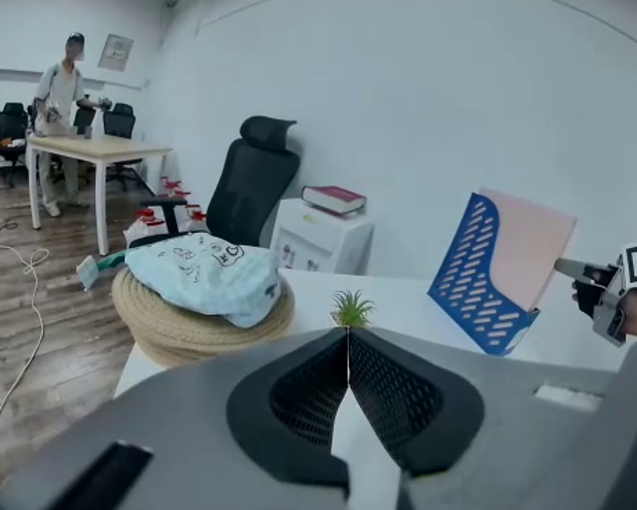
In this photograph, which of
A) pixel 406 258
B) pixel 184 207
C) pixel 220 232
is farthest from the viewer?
pixel 184 207

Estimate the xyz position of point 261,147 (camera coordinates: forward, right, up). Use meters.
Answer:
(0.968, -0.304, 0.532)

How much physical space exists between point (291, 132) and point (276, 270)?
3.464 feet

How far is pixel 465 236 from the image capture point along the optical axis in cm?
46.1

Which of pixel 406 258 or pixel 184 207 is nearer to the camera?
pixel 406 258

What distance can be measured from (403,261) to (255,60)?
1.604 meters

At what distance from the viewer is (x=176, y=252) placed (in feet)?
0.808

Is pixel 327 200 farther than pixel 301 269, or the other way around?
pixel 301 269

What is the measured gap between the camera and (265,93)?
1.078 metres

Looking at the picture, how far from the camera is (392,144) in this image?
76.6 cm

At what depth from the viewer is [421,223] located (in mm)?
787

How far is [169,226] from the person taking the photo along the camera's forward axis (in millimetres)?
1052

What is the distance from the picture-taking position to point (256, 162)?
97.5 centimetres

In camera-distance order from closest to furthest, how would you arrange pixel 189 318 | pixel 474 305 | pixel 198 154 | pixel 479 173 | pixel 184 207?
1. pixel 189 318
2. pixel 474 305
3. pixel 479 173
4. pixel 184 207
5. pixel 198 154

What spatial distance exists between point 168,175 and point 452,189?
2.630 m

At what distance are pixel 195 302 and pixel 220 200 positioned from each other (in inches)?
42.18

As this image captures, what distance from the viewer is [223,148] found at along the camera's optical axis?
4.561ft

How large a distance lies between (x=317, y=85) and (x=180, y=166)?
1.664 meters

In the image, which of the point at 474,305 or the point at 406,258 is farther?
the point at 406,258

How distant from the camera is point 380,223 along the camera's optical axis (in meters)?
0.885

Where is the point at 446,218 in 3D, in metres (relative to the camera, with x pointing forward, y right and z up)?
(0.725, 0.506, 0.135)

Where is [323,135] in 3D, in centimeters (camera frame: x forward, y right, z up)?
(93.1, 1.1, 59.0)

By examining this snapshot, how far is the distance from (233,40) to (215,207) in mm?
1455
